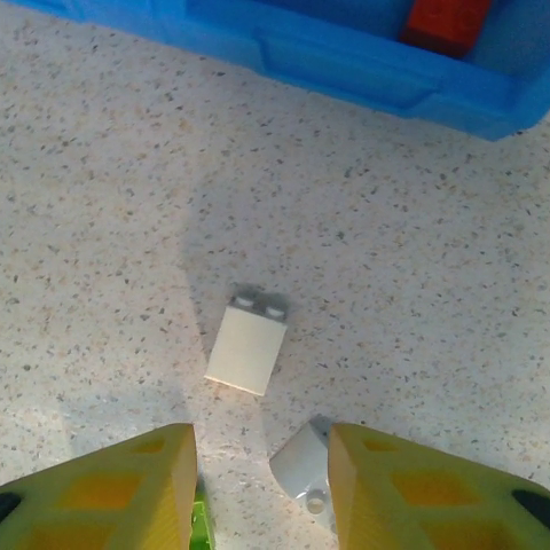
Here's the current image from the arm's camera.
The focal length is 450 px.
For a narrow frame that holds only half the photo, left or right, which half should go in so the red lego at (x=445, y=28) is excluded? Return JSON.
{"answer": "left"}

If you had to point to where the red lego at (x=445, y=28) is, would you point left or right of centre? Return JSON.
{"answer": "right"}

